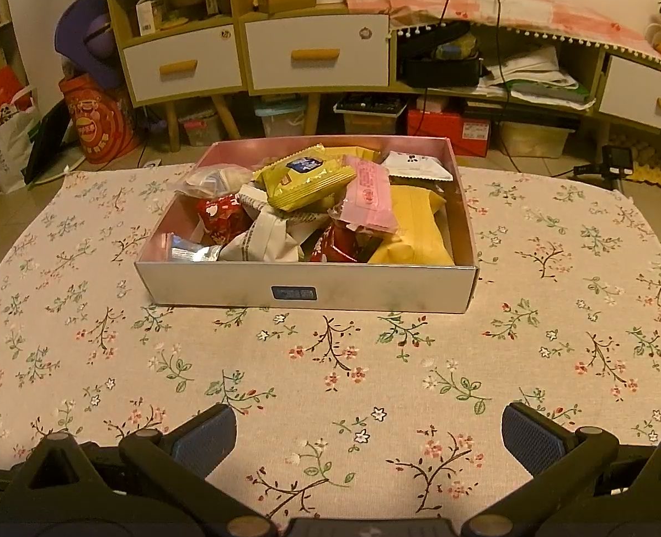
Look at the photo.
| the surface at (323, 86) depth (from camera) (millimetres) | 1021 |
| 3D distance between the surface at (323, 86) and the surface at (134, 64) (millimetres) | 579 |
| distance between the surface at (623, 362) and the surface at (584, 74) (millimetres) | 970 |
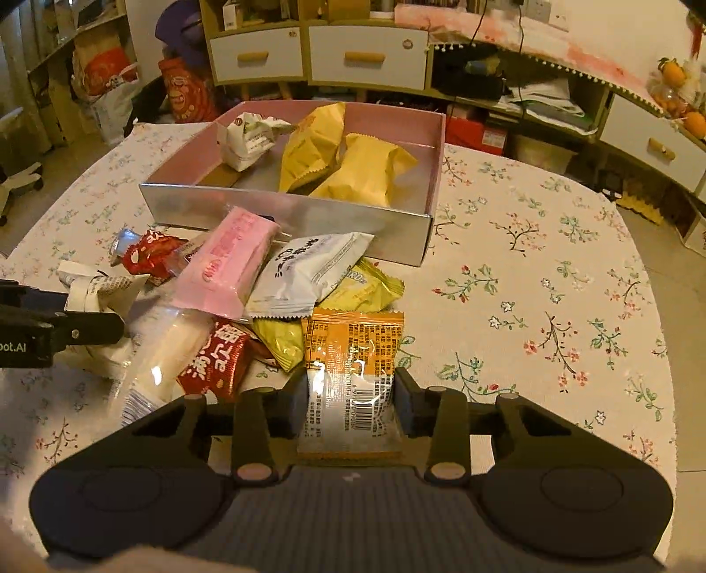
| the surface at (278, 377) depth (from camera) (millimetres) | 183 |
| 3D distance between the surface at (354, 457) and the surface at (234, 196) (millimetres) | 192 |
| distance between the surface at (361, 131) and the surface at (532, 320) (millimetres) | 285 |
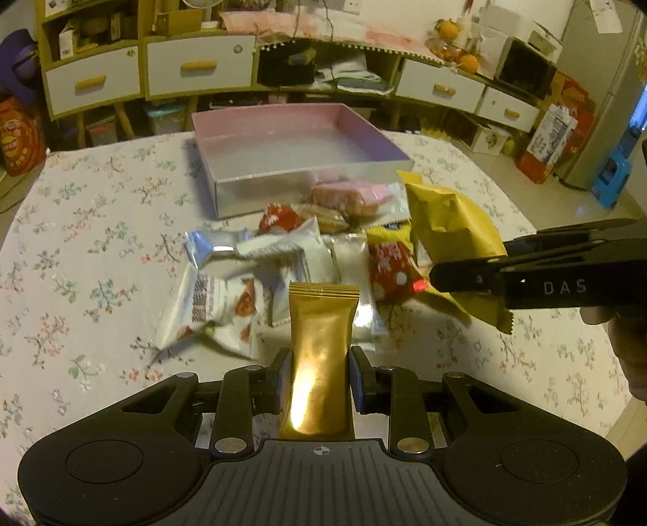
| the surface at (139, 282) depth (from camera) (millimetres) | 249 |
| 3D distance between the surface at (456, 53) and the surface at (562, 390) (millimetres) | 1536 |
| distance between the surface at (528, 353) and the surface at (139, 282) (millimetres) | 390 |
